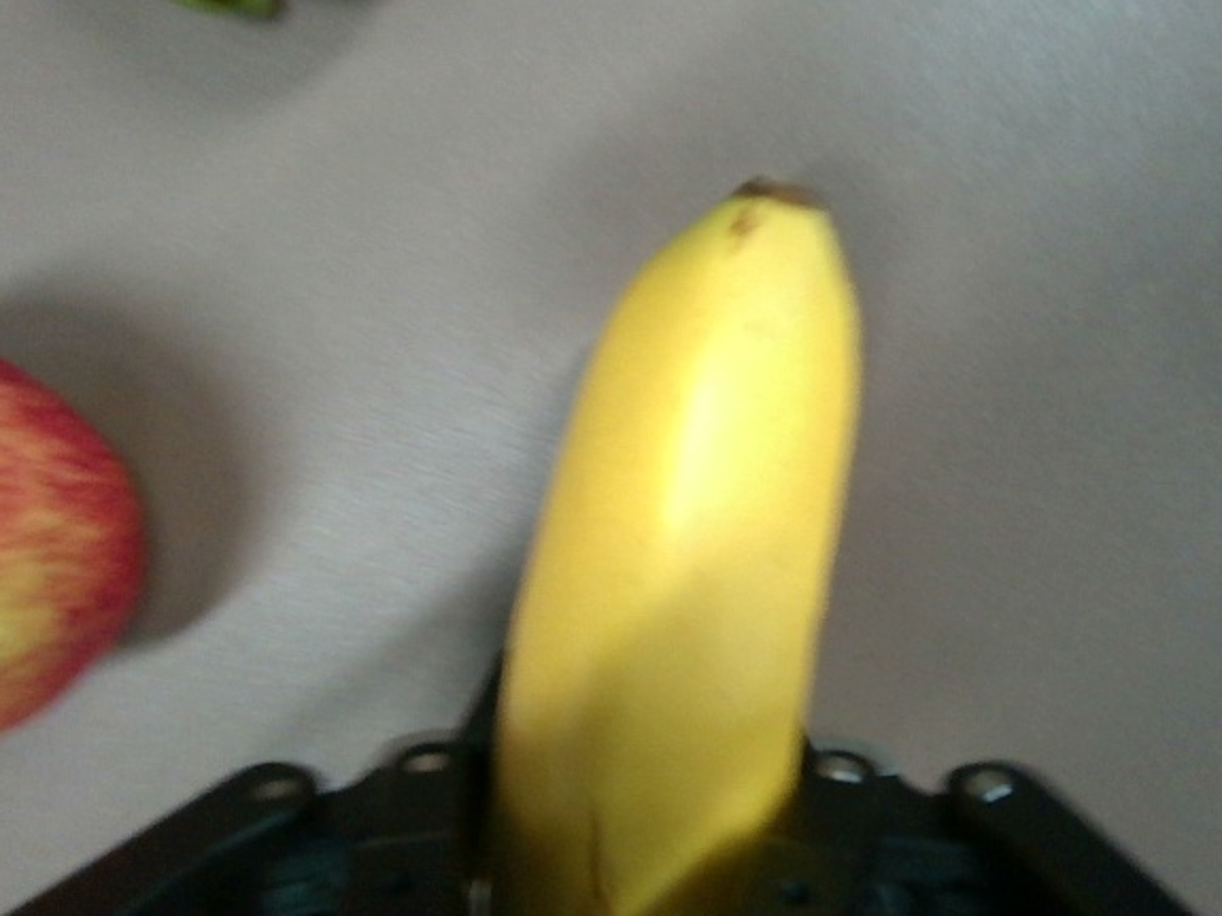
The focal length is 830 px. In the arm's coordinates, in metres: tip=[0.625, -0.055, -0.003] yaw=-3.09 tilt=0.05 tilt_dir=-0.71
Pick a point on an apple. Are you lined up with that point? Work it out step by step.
Apple: pixel (73, 555)
Where the gripper would land: (635, 725)
Offset right in the image ≈ -0.081 m
Offset up in the image ≈ 0.044 m
Image right, in the arm's axes = (cos(yaw), sin(yaw)) = (cos(-3.09), sin(-3.09)) = (-0.999, -0.052)
Image up, in the arm's axes = (-sin(yaw), cos(yaw)) = (0.052, -0.999)
Move = offset right · image right + offset up · image up = -0.081 · (-0.999, -0.052) + 0.044 · (0.052, -0.999) = (0.083, -0.040) m
Goal = tip + move = (0.625, -0.055) + (0.083, -0.040) = (0.708, -0.095) m
Length of the move = √(0.083² + (-0.040)²) = 0.092 m
Lined up (within 0.02 m)? 0.092 ≥ 0.02, so no
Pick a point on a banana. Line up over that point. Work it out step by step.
Banana: pixel (672, 596)
Where the gripper would land: (635, 725)
Offset right in the image ≈ 0.012 m
Offset up in the image ≈ 0.042 m
Image right, in the arm's axes = (cos(yaw), sin(yaw)) = (cos(-3.09), sin(-3.09)) = (-0.999, -0.052)
Image up, in the arm's axes = (-sin(yaw), cos(yaw)) = (0.052, -0.999)
Move = offset right · image right + offset up · image up = 0.012 · (-0.999, -0.052) + 0.042 · (0.052, -0.999) = (-0.010, -0.043) m
Goal = tip + move = (0.625, -0.055) + (-0.010, -0.043) = (0.615, -0.098) m
Length of the move = √((-0.010)² + (-0.043)²) = 0.044 m
Already lined up (within 0.02 m)? 0.044 ≥ 0.02, so no
